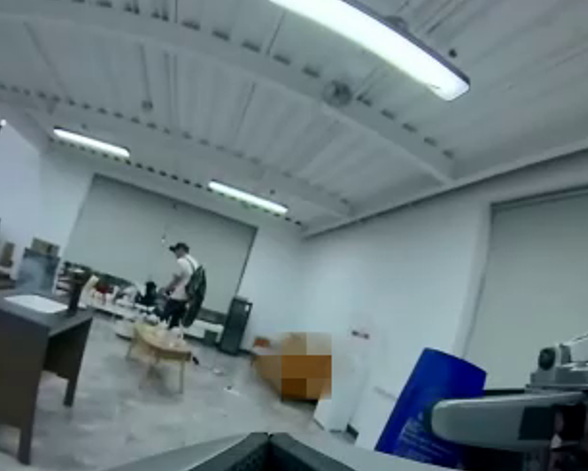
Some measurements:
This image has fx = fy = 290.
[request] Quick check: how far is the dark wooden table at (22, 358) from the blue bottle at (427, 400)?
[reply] Around 1.54 m.
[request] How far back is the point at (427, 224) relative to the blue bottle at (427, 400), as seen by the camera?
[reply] Around 2.96 m.
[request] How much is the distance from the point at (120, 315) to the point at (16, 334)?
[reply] Around 4.09 m.
